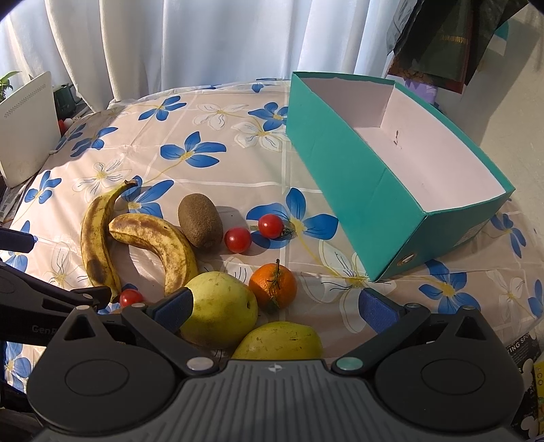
teleop here, will the kiwi near (201,223) fit between the pads at 3 inches open?
yes
the flowered cloth or the orange nearer to camera
orange
Not the pixel distance, the real one: how far is the flowered cloth near (216,141) from the kiwi near (201,223)? Report lengths in inches. Just the number.
7.7
How far does the teal box near (391,195) sit from the orange near (272,283)? Report lengths in inches. Just the number.
4.8
From the camera, how far is the teal box? Report lengths in inches. Just the number.
7.6
